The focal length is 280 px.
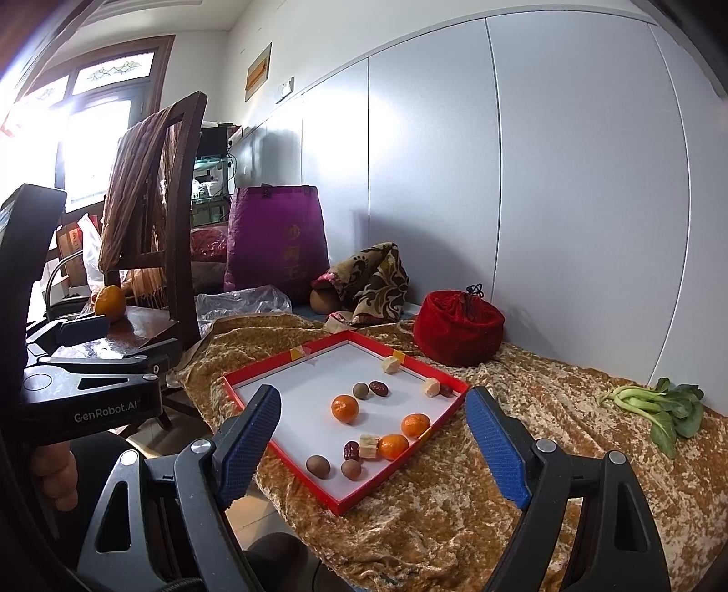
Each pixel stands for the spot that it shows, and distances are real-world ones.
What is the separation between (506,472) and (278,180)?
1.326 m

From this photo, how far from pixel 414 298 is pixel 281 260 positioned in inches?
13.73

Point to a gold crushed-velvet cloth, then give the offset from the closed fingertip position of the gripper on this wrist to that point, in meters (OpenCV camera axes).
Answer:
[455, 486], offset (0.090, 0.152, 0.121)

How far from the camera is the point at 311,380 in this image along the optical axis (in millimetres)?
426

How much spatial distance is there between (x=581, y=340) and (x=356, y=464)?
459mm

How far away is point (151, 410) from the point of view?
9.7 cm

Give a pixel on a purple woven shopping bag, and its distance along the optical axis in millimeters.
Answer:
(278, 242), 617 millimeters

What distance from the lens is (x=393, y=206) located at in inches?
27.27

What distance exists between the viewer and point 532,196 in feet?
1.408

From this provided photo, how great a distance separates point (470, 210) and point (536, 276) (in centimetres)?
19.5

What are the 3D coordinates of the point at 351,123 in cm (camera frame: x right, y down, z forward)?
(-5.7, -57.3, 71.4)

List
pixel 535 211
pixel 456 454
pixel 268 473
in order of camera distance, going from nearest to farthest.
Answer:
pixel 268 473 < pixel 456 454 < pixel 535 211

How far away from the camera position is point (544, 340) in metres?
0.484

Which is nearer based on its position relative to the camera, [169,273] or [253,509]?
[169,273]

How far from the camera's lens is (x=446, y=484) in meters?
0.255

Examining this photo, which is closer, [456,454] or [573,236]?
[456,454]

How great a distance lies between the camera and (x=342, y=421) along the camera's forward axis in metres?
0.344

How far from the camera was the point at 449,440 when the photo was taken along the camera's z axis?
321 millimetres

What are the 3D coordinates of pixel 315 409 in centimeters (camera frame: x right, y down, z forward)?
(-7.6, 13.5, 36.4)
